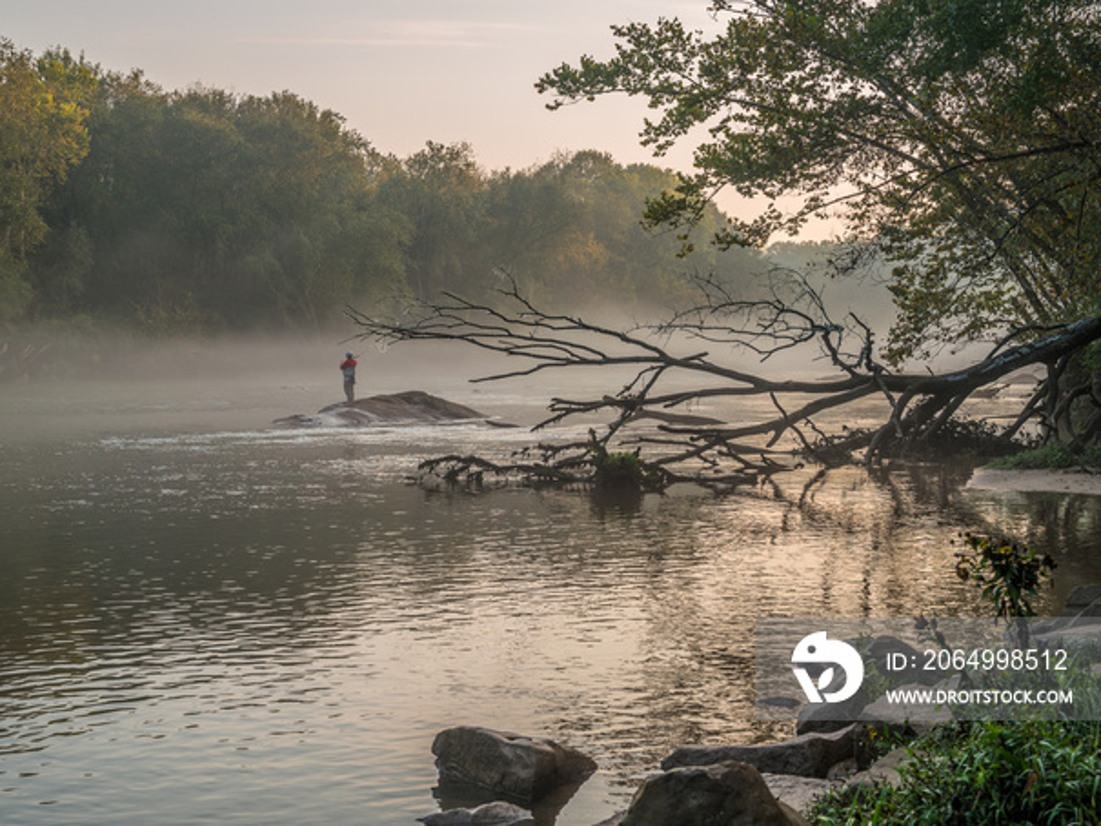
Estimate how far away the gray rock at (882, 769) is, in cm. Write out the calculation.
Endpoints: (847, 785), (905, 748)
True span ≈ 42.2 cm
Apparent span = √((905 − 847)² + (785 − 748)²) = 69 px
Focal length ≈ 1280 px
Depth = focal length × true span ÷ apparent span = 1280 × 42.2 ÷ 69 = 782.8 cm
